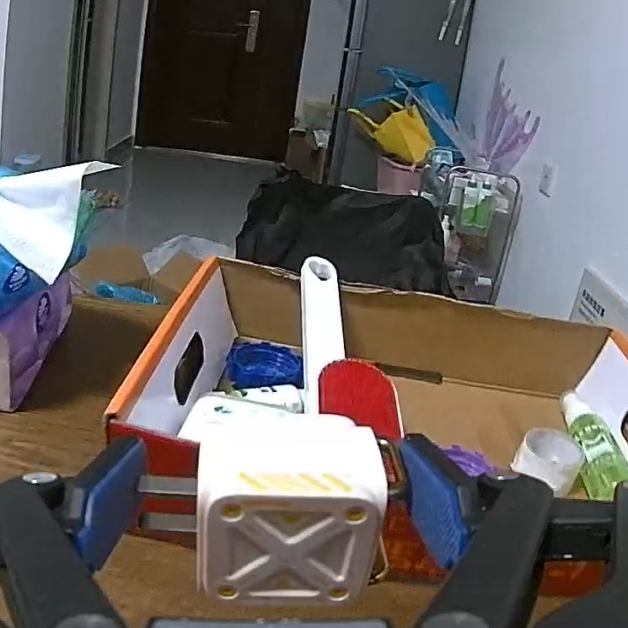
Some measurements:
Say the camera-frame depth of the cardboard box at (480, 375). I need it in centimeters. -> Roughly 48.0 cm.
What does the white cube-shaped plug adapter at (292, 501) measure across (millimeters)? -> Roughly 37 mm.
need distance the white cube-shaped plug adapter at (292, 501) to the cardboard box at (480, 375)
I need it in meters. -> Roughly 0.395 m.
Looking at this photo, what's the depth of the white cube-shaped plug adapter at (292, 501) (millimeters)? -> Roughly 119 mm.
